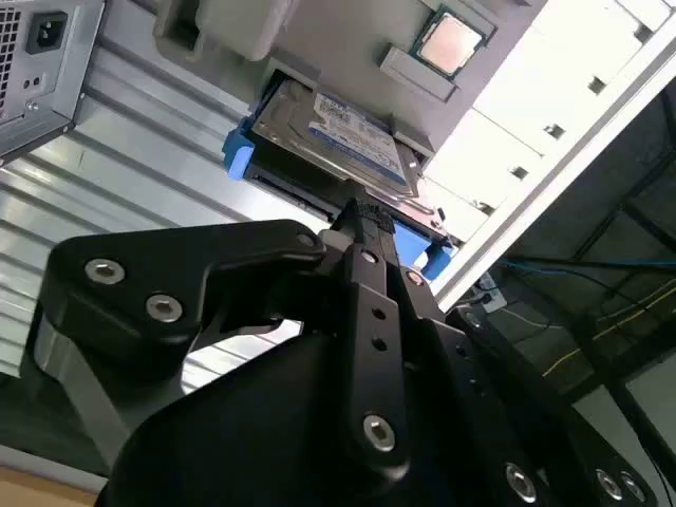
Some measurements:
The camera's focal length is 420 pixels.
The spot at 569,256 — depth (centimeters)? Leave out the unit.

131.9

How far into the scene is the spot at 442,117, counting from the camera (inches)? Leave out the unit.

12.3

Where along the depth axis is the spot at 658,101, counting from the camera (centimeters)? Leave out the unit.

106.7

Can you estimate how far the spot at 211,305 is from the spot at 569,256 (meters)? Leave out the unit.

1.447

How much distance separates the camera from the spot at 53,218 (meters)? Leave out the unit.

0.379

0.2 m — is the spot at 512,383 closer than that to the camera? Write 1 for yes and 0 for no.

1

